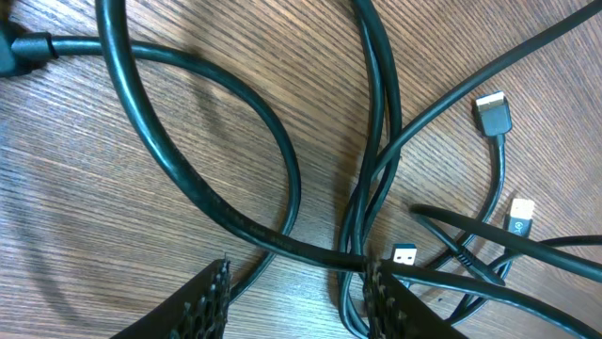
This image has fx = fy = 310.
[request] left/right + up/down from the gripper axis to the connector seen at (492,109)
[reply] right: 10.0 cm, then up: 3.1 cm
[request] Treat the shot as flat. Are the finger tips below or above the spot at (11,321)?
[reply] above
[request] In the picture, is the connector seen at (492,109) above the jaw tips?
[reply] yes
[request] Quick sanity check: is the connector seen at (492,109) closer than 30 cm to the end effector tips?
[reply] yes
